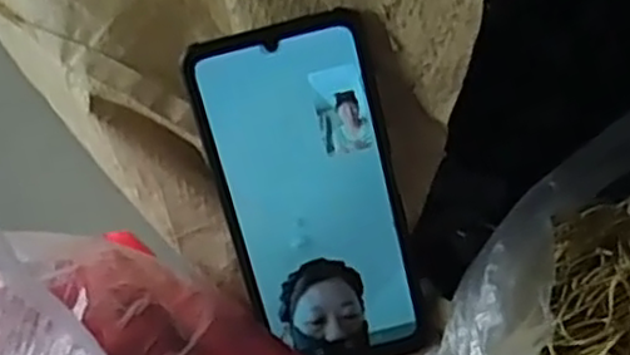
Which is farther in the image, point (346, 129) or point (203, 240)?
point (203, 240)

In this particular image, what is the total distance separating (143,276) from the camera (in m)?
0.399

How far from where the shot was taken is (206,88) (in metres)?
0.366

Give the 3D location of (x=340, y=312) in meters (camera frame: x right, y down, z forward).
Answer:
(0.012, 0.066, 0.405)

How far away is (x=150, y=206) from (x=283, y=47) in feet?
0.360

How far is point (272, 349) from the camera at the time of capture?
38.1 cm

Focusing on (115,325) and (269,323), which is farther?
(269,323)

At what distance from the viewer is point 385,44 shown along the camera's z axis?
375 mm

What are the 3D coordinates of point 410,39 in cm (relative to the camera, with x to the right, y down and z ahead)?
(4.2, -6.0, 36.6)

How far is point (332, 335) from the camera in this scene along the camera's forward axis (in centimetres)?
40.7

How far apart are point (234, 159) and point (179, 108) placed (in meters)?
0.036

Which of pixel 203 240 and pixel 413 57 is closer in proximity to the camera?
pixel 413 57

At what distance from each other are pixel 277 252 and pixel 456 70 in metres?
0.117

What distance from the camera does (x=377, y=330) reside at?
408mm

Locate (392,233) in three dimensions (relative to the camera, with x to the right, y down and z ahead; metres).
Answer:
(0.037, 0.027, 0.391)

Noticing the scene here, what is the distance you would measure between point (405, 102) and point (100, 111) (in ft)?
0.460

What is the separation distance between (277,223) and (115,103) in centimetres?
9.1

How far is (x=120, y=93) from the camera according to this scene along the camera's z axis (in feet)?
1.261

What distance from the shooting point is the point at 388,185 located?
0.385 meters

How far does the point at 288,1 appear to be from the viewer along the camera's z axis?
0.374 metres
